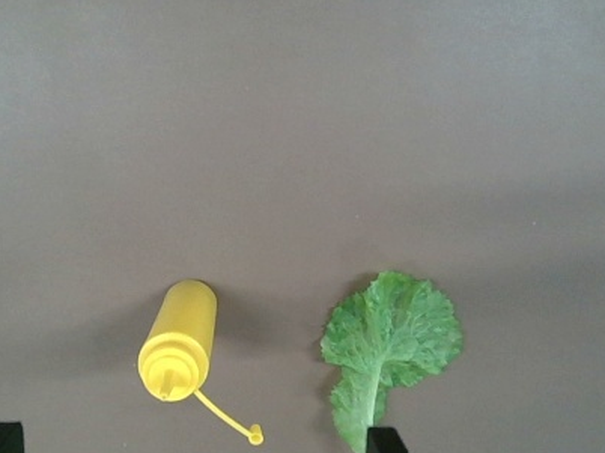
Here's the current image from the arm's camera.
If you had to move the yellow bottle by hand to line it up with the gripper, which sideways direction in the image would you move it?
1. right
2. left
1.
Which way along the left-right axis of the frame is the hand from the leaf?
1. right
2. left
2.
